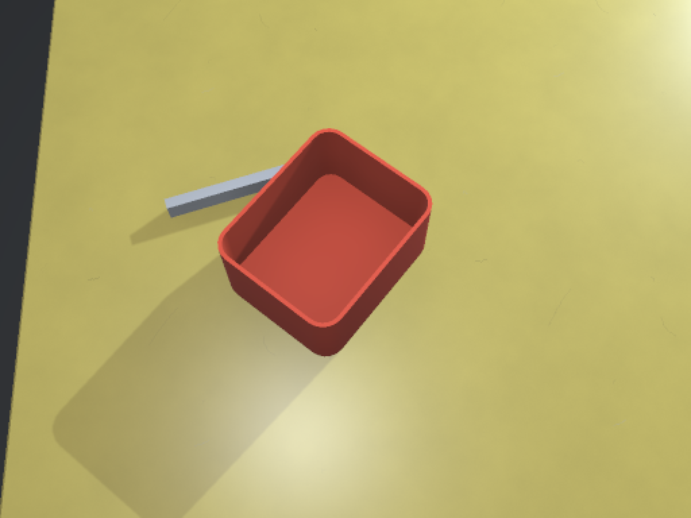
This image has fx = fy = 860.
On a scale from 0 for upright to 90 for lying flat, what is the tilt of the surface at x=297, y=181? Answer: 0 degrees.
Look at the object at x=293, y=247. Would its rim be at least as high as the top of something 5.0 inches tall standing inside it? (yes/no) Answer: No.
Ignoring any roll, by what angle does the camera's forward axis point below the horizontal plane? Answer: 67 degrees.
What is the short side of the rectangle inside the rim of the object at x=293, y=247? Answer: 3.7 inches.
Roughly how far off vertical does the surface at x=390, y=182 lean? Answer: 0 degrees.
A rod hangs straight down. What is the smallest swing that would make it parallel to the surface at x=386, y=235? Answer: 90 degrees.
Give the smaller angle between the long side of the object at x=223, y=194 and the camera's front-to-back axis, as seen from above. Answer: 73 degrees.
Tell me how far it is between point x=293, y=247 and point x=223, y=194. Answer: 2.6 inches.
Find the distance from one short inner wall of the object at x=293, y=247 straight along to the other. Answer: 4.6 inches.
